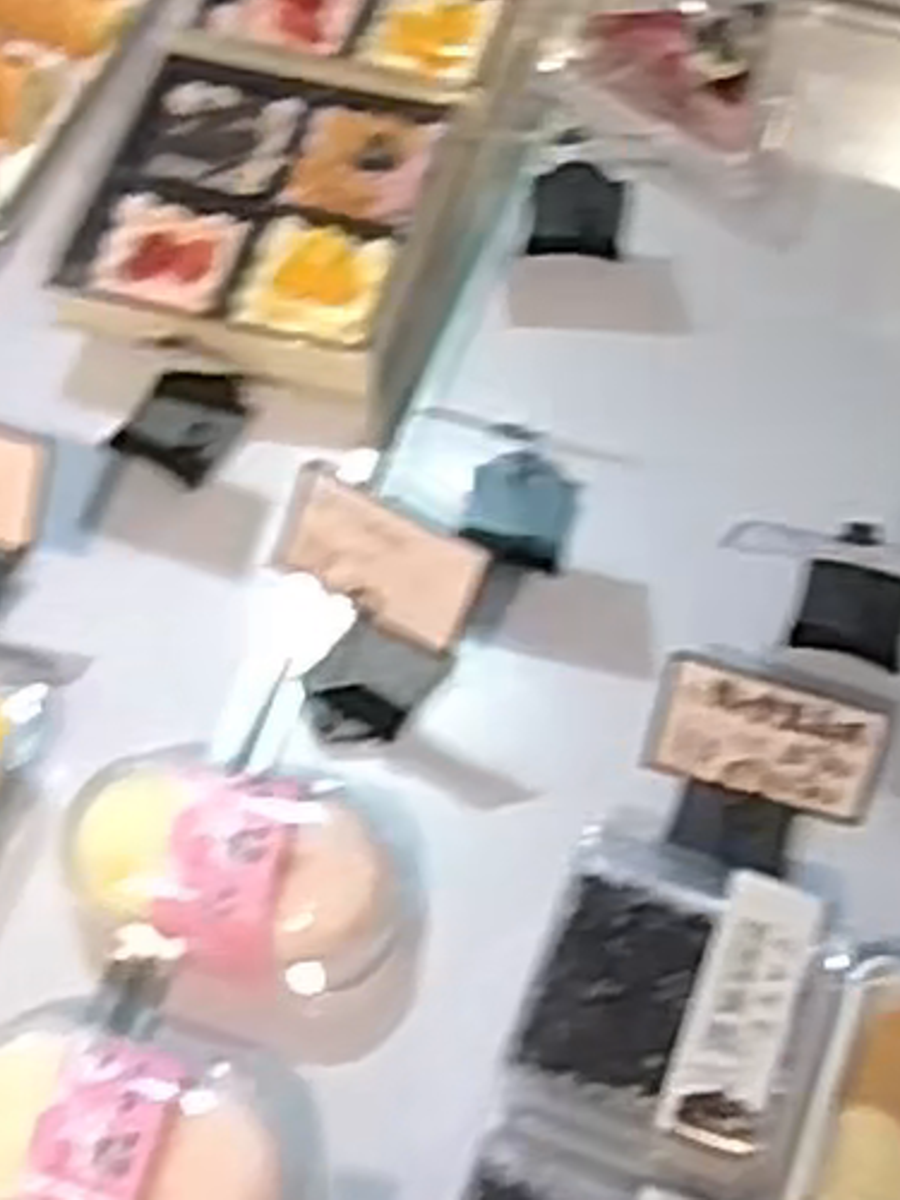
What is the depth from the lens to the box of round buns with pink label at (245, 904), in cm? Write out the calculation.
Edge pixels: (74, 904), (427, 904)
Real size parallel to the image plane ~ 14.6 cm
Size in pixels = 427 - 74 = 353 px
Focal length ~ 1790 px
Depth = focal length * real size / size in pixels = 1790 * 14.6 / 353 = 74.0 cm
